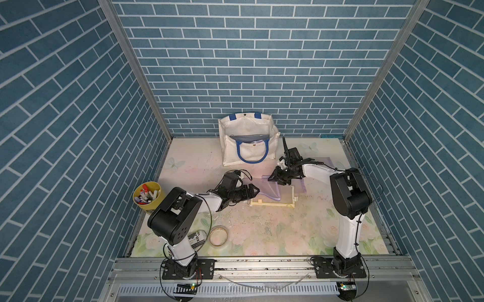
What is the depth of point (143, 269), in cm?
76.2
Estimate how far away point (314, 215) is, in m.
0.91
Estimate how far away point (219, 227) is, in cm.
84.4
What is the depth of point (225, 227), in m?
0.86
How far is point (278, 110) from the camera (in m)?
1.11
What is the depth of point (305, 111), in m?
1.12
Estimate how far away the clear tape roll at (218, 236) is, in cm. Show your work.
Endpoints: (208, 236), (228, 236)
Real size ~ 9.2 cm
Apparent size = 228 - 208 = 20 px
Focal length ~ 190 px
Depth = focal length * real size / apparent size = 190 * 9.2 / 20 = 87.4 cm
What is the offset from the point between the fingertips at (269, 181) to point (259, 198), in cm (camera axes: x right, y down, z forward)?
-5.5, 8.2, -3.7
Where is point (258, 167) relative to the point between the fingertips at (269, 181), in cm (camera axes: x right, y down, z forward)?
-5.5, -6.8, 9.5
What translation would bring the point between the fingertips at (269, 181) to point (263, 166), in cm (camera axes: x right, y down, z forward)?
-3.0, -7.3, 10.2
